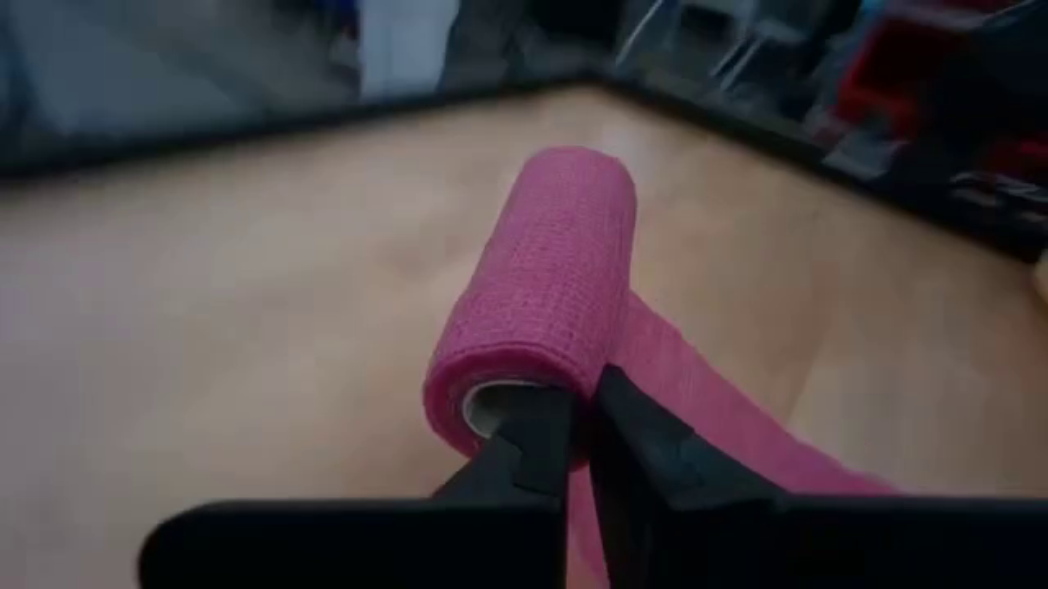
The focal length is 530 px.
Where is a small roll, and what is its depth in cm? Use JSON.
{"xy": [533, 326], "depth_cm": 9.6}
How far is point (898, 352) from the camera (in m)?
0.308
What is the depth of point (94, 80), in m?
2.085
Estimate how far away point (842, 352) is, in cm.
29.6
